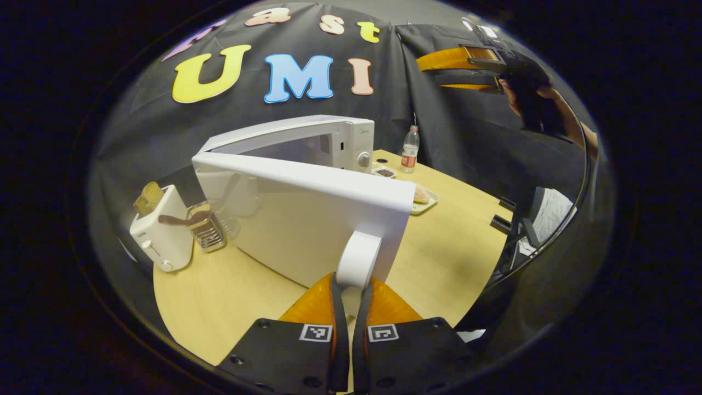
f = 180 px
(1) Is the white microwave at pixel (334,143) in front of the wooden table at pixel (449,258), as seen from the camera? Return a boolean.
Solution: False
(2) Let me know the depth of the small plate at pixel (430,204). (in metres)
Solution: 0.530 m or so.
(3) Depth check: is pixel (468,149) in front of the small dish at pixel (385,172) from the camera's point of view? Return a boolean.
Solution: False
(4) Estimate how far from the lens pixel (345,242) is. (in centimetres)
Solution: Roughly 14.1 cm from the viewpoint.
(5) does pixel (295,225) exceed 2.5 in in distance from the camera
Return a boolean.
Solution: True
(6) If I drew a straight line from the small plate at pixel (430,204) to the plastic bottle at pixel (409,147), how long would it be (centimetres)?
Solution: About 29.7 cm, straight-line.
